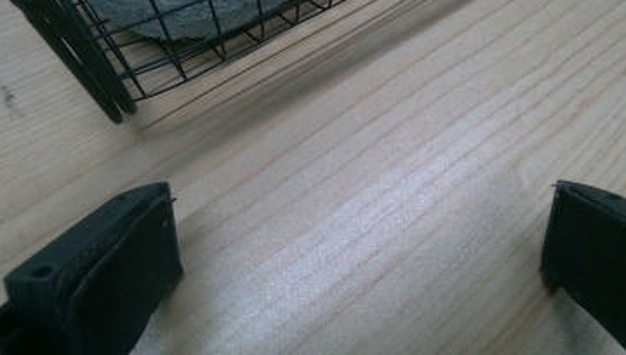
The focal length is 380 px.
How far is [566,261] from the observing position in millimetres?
80

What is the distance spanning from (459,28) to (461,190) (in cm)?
6.4

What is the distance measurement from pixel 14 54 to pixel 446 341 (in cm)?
16.5

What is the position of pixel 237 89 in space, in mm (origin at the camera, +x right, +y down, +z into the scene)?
(-25, -29, 124)

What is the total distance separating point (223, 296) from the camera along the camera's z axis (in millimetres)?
95

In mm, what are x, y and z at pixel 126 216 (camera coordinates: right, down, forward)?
(-34, 7, 69)

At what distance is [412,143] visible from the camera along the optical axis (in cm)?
11.3

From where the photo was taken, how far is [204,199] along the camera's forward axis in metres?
0.107

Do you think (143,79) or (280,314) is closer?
(280,314)

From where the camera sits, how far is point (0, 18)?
141mm

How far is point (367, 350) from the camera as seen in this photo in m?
0.089

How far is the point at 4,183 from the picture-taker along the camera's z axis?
4.37 inches

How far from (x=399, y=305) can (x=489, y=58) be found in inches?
3.48

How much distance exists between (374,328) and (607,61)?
0.386 ft

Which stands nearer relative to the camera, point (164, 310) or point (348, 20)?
point (164, 310)

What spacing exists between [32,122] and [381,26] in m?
0.120

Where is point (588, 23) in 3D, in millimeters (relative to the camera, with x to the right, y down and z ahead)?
(99, -55, 132)

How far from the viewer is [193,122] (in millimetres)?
119

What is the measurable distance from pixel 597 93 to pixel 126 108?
14.4 centimetres

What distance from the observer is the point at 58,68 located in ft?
0.426

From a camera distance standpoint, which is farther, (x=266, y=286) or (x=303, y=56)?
(x=303, y=56)
